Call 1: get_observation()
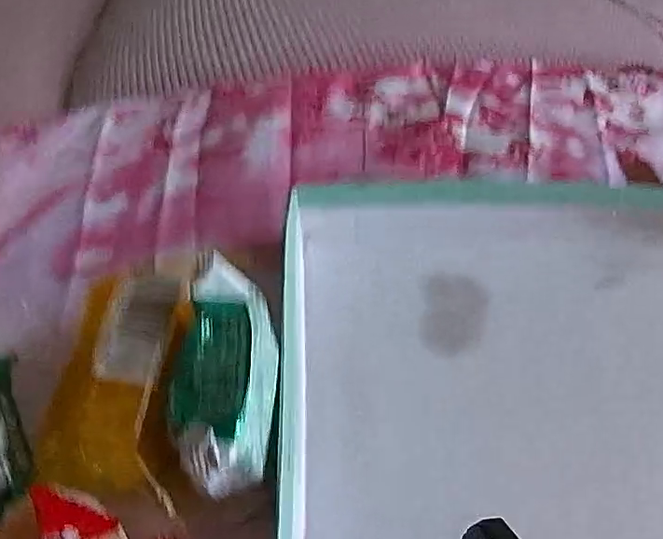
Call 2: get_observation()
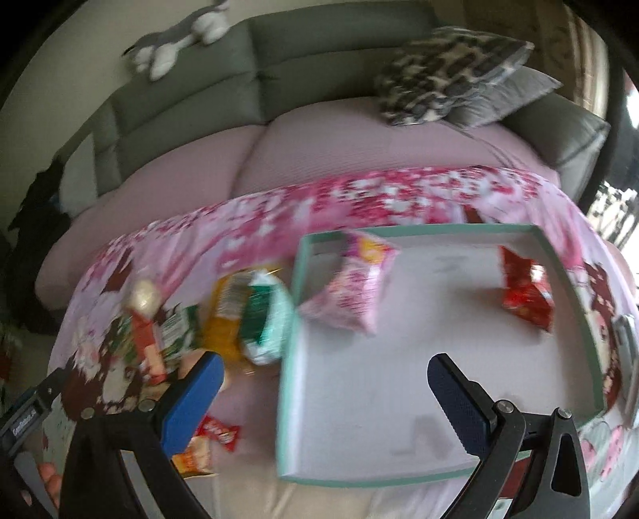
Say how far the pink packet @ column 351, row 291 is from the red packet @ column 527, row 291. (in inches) 6.1 inches
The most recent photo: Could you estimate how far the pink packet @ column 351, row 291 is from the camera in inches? 7.9 inches
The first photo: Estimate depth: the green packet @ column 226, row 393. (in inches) 6.6 inches
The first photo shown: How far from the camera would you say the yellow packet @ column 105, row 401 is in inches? 6.9 inches
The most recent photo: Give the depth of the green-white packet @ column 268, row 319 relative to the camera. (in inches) 7.1 inches
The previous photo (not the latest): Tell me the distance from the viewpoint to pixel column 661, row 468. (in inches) 7.7 inches
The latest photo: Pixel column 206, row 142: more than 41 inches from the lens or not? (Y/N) N
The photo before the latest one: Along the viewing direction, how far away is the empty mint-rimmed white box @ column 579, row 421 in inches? 8.4 inches
